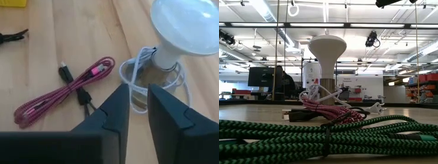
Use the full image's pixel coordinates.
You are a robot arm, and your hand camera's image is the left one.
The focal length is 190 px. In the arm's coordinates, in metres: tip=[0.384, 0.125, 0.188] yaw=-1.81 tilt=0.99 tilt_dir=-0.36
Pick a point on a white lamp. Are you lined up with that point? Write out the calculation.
White lamp: pixel (188, 24)
Where the gripper would land if it went straight down: (103, 153)
Gap right in the picture: about 0.067 m
Gap up in the picture: about 0.100 m
Picture right, in the arm's axes = (cos(yaw), sin(yaw)) = (cos(-1.81), sin(-1.81)) = (-0.237, -0.972)
Picture up, in the arm's axes = (-sin(yaw), cos(yaw)) = (0.972, -0.237)
Move = gap right * picture right + gap up * picture up = 0.067 * (-0.237, -0.972) + 0.100 * (0.972, -0.237) = (0.081, -0.089) m
Target = tip + move = (0.384, 0.125) + (0.081, -0.089) = (0.465, 0.036) m
Length of the move = sqrt(0.081^2 + (-0.089)^2) = 0.120 m
Lined up (within 0.02 m)? 0.120 >= 0.02, so no
